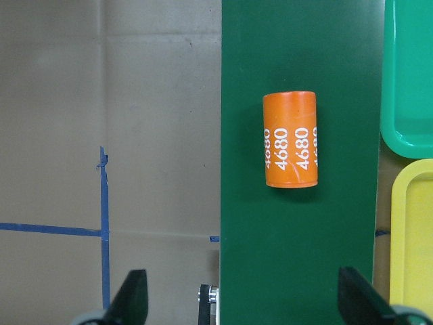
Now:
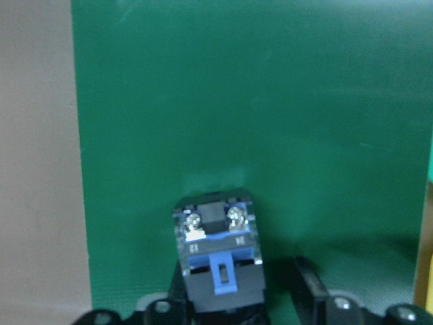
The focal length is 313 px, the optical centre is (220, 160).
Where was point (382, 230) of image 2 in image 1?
[360, 161]
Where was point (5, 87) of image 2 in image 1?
[153, 102]
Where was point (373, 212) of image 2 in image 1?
[355, 153]
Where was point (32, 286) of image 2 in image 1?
[158, 221]
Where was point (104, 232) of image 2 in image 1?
[230, 165]
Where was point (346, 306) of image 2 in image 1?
on the gripper
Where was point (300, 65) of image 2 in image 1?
[321, 88]
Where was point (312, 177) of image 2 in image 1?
[327, 137]
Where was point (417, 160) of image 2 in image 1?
[373, 128]
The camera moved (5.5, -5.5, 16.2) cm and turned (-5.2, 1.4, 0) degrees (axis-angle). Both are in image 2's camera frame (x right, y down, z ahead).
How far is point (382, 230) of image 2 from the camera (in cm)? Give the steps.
Same point in image 1: (360, 161)
Lens distortion: small
With the camera's turn undone = (360, 161) rotated by (5.2, -1.4, 0) degrees = (351, 133)
Parallax in y = 133 - 230 = -97 px
Pixels from centre = 133 - 160 = -27 px
Depth = (focal length · move down - pixels from centre · move ahead) / parallax = (313 · (-5.5) - (-27) · 16.2) / (-97) = (-1721.5 - (-437.4)) / (-97) = -1284.1 / (-97) = 13.2 cm
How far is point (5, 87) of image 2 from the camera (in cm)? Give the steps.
Same point in image 1: (153, 102)
Lens distortion: small
With the camera's turn undone = (153, 102) rotated by (5.2, -1.4, 0) degrees = (143, 72)
Parallax in x = 143 - 5 = 138 px
Pixels from centre = 143 - 220 = -77 px
Depth = (focal length · move right - pixels from centre · move ahead) / parallax = (313 · 5.5 - (-77) · 16.2) / 138 = (1721.5 - (-1247.4)) / 138 = 2968.9 / 138 = 21.5 cm
